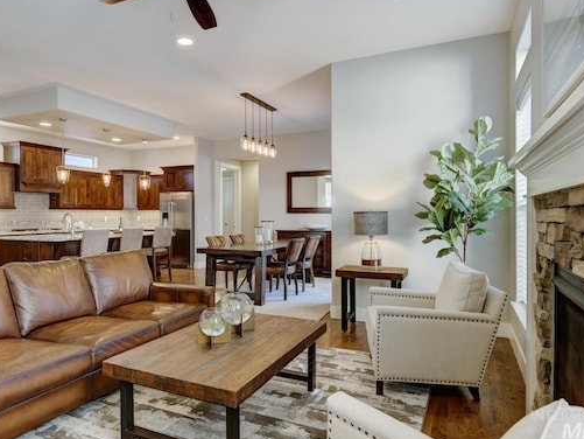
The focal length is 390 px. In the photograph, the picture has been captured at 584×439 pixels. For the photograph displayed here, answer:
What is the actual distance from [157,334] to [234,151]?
265 inches

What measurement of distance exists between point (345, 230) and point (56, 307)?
3.07m

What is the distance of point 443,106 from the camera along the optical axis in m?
4.28

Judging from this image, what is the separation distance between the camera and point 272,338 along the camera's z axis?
2.38m

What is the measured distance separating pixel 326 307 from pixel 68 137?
6.78 m

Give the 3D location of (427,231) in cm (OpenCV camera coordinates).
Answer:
(146, 13, 437)

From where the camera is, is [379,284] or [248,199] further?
[248,199]

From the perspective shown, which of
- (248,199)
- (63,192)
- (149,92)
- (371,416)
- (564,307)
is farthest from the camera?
(248,199)

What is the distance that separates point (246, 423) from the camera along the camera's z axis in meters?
2.27

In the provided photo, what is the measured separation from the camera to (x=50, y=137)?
332 inches

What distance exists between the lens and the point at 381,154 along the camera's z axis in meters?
4.52

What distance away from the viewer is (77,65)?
4512 mm

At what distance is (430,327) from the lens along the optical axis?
8.48ft

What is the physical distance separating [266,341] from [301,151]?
6.55 meters

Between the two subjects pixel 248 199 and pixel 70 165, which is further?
pixel 248 199

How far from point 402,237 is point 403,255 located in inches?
7.7

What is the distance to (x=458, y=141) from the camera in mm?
4254

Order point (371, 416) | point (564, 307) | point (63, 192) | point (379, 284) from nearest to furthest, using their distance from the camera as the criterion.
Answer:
point (371, 416) → point (564, 307) → point (379, 284) → point (63, 192)

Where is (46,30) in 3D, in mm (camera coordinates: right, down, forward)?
(-2360, -1804, 3659)

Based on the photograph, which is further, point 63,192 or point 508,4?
point 63,192

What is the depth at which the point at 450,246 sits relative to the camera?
3797mm

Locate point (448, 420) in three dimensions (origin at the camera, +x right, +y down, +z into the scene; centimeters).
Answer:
(92, 120, 240)

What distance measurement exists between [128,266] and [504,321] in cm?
371
